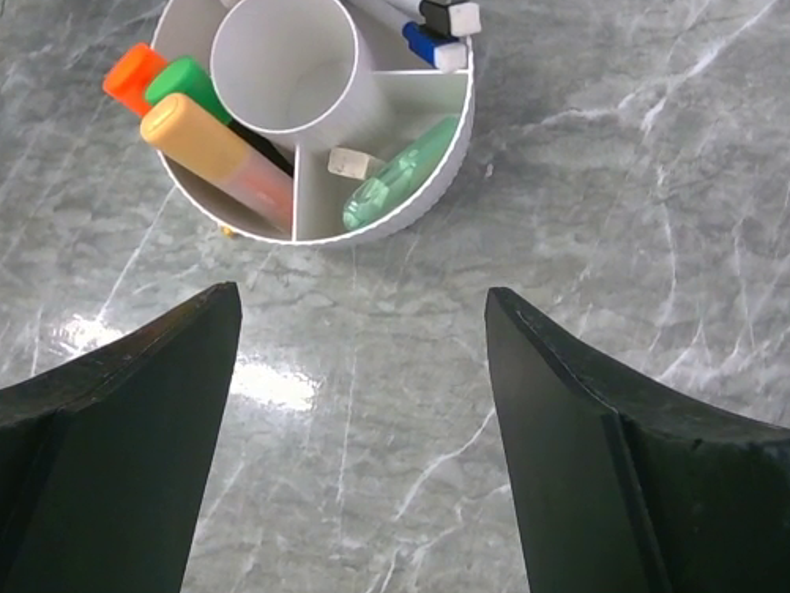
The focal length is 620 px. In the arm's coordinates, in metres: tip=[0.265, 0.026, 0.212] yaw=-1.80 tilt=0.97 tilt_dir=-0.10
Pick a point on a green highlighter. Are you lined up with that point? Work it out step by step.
Green highlighter: at (402, 177)
Going straight down, the gripper lands at: (444, 286)
Offset right in the image ~ -0.009 m
Offset up in the image ~ 0.048 m
Image right, in the arm's axes = (cos(yaw), sin(yaw)) = (cos(-1.80), sin(-1.80)) = (-0.227, -0.974)
Image up, in the arm's axes = (-sin(yaw), cos(yaw)) = (0.974, -0.227)
Move = offset right * image right + offset up * image up = -0.009 * (-0.227, -0.974) + 0.048 * (0.974, -0.227) = (0.049, -0.002) m
Goal = tip + move = (0.265, 0.026) + (0.049, -0.002) = (0.314, 0.024) m
Distance to move = sqrt(0.049**2 + (-0.002)**2) = 0.049 m
Lined up (within 0.02 m)? 0.049 >= 0.02, so no
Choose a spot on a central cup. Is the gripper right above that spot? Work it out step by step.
Central cup: at (294, 76)
Going straight down, the gripper lands at: (444, 286)
Offset right in the image ~ -0.075 m
Offset up in the image ~ 0.112 m
Image right, in the arm's axes = (cos(yaw), sin(yaw)) = (cos(-1.80), sin(-1.80)) = (-0.227, -0.974)
Image up, in the arm's axes = (-sin(yaw), cos(yaw)) = (0.974, -0.227)
Move = offset right * image right + offset up * image up = -0.075 * (-0.227, -0.974) + 0.112 * (0.974, -0.227) = (0.126, 0.048) m
Goal = tip + move = (0.265, 0.026) + (0.126, 0.048) = (0.391, 0.074) m
Distance to move = sqrt(0.126**2 + 0.048**2) = 0.135 m
Lined up (within 0.02 m)? 0.135 >= 0.02, so no
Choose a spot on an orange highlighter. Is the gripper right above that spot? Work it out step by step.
Orange highlighter: at (182, 130)
Going straight down, the gripper lands at: (444, 286)
Offset right in the image ~ -0.089 m
Offset up in the image ~ 0.063 m
Image right, in the arm's axes = (cos(yaw), sin(yaw)) = (cos(-1.80), sin(-1.80)) = (-0.227, -0.974)
Image up, in the arm's axes = (-sin(yaw), cos(yaw)) = (0.974, -0.227)
Move = offset right * image right + offset up * image up = -0.089 * (-0.227, -0.974) + 0.063 * (0.974, -0.227) = (0.082, 0.072) m
Goal = tip + move = (0.265, 0.026) + (0.082, 0.072) = (0.347, 0.098) m
Distance to move = sqrt(0.082**2 + 0.072**2) = 0.109 m
Lined up (within 0.02 m)? 0.109 >= 0.02, so no
